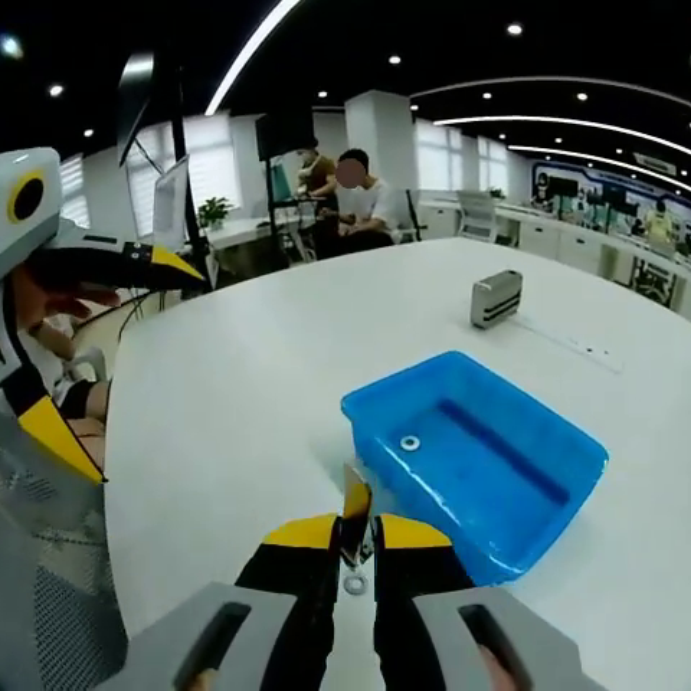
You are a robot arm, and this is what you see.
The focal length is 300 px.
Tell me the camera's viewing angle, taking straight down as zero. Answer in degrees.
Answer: Around 61 degrees
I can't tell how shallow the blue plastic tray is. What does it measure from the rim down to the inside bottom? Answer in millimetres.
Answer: Around 49 mm
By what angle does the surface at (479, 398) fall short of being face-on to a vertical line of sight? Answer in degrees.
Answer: Around 84 degrees
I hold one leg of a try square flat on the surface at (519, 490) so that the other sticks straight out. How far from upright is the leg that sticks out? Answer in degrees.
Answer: Around 2 degrees
